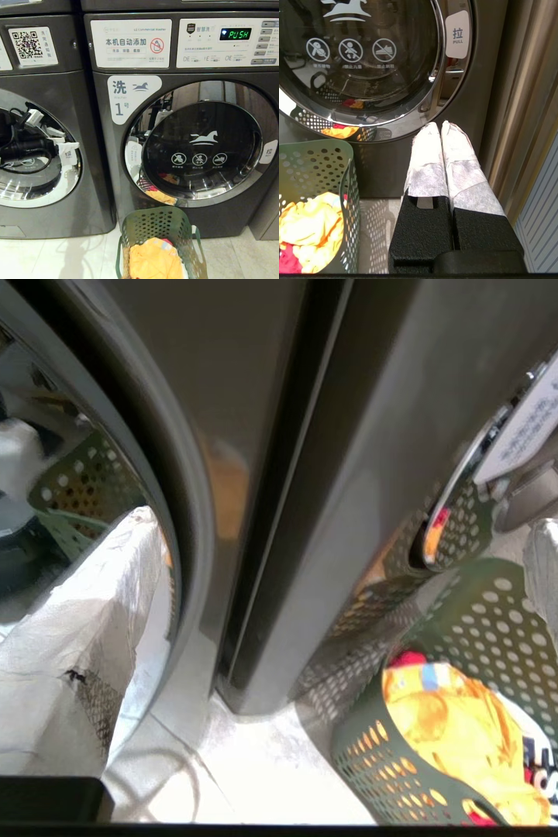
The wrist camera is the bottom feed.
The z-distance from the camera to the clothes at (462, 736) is 0.615 m.
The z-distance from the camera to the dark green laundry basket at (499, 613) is 0.610 m.
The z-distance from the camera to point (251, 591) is 0.397 m.
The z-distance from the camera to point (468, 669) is 0.700 m.
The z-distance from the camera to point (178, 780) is 0.654 m.
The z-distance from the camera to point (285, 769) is 0.693 m.
